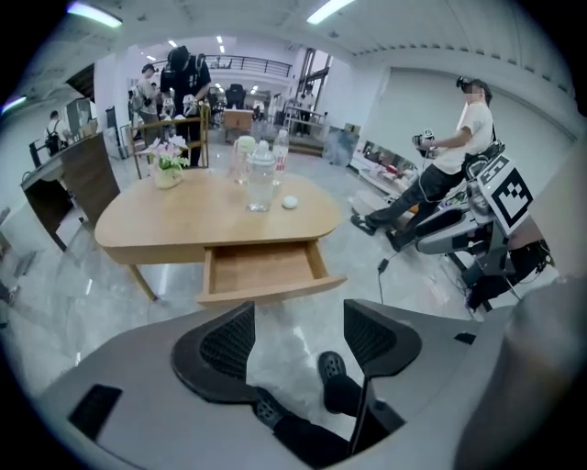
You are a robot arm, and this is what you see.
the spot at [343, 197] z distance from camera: 1.721 meters
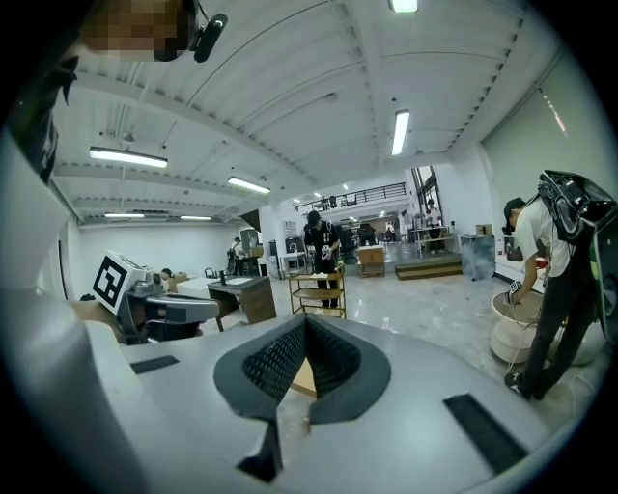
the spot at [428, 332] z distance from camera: 1.126 meters
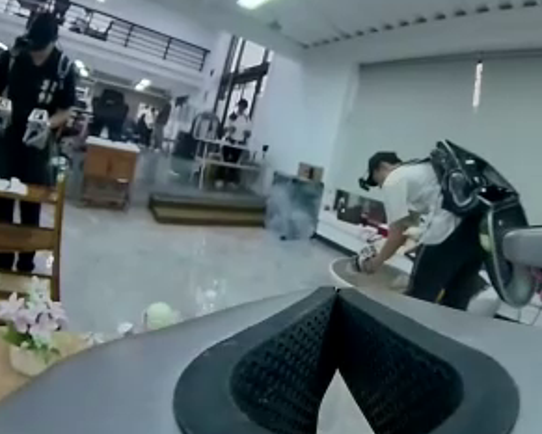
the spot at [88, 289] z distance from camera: 1.740 meters
